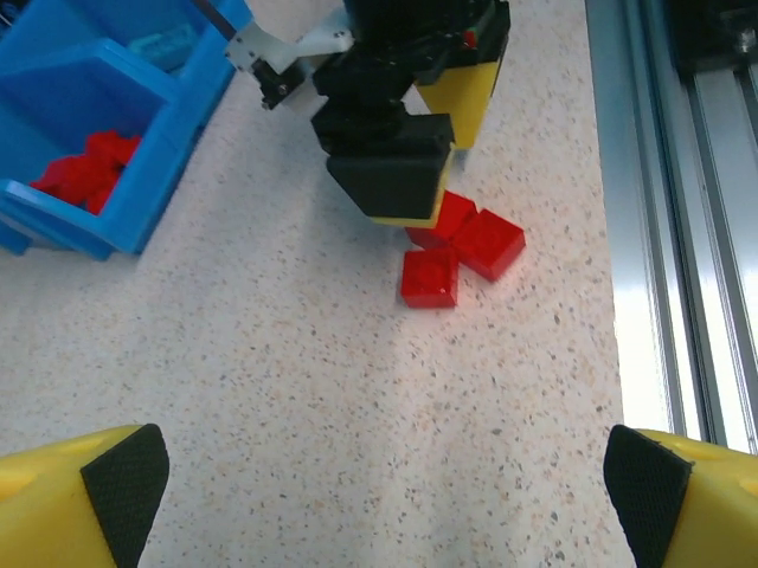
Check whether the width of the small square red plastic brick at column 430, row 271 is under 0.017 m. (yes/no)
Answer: No.
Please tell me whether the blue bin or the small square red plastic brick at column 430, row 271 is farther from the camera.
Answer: blue bin
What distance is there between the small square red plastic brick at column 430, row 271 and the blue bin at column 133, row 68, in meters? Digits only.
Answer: 0.326
